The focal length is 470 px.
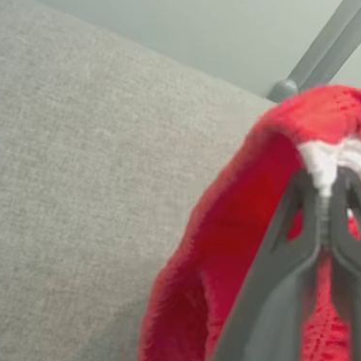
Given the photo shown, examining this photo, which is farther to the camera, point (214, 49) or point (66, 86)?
point (214, 49)

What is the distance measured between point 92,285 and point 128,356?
0.112 feet

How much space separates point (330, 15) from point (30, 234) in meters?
0.54

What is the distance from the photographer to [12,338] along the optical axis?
0.19 meters

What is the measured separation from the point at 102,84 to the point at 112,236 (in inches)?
4.51

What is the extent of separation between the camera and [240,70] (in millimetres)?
687

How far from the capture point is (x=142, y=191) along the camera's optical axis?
260mm

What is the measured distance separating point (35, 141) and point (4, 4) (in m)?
0.12

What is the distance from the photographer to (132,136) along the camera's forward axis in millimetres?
285

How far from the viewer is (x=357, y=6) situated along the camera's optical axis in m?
0.60

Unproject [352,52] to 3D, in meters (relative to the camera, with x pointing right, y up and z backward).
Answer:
(0.252, 0.193, -0.655)

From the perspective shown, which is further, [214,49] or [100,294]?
[214,49]

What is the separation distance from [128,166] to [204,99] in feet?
0.36

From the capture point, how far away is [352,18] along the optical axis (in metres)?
0.61

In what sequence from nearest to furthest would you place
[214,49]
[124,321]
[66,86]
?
[124,321], [66,86], [214,49]

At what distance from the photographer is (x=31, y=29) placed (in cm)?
32.1

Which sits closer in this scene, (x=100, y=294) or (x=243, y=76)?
(x=100, y=294)

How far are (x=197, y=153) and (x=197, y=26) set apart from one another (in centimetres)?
39.2

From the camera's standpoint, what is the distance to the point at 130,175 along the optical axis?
26.5 cm

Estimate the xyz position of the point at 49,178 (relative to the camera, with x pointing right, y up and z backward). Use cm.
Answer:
(-6.0, 0.1, -24.4)

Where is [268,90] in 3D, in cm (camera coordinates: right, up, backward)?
(13.2, 13.9, -70.9)

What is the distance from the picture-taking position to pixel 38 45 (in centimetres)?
31.0

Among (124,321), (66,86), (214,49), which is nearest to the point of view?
(124,321)
